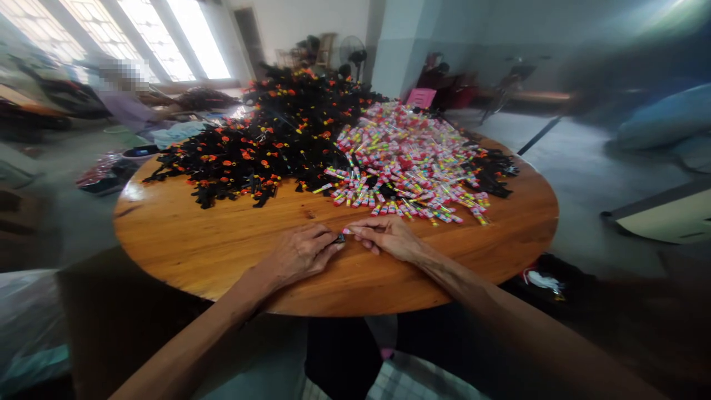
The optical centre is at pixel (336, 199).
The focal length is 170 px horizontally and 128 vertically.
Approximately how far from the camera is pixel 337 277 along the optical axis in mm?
275

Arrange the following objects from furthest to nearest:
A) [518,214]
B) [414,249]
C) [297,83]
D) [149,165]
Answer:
1. [149,165]
2. [297,83]
3. [518,214]
4. [414,249]

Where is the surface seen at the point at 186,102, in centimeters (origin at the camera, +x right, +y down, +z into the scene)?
(-167.0, -143.1, 193.4)

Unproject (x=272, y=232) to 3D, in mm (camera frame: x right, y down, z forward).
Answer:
(-126, 86, 341)

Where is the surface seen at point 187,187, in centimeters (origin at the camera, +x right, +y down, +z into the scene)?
(-40.2, -4.5, 46.8)

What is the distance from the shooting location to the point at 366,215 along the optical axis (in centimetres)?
36.8

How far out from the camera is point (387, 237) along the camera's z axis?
0.246 m

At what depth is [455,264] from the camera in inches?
9.10

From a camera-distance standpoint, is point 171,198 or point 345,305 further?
point 171,198

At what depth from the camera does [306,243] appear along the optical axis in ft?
0.759

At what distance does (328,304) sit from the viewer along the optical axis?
0.244 meters

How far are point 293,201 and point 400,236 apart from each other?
0.855 feet

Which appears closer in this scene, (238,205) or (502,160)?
(238,205)

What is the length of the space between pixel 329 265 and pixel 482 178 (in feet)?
1.556

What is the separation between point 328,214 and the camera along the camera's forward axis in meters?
0.377

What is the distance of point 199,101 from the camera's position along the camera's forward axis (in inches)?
76.61

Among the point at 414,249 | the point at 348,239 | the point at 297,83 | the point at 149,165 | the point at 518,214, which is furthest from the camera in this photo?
the point at 149,165

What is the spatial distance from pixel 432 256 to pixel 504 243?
0.629ft

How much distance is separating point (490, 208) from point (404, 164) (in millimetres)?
232

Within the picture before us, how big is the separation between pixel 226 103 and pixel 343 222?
2560 millimetres

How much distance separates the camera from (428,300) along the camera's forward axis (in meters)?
0.251

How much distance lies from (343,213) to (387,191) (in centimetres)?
12.6
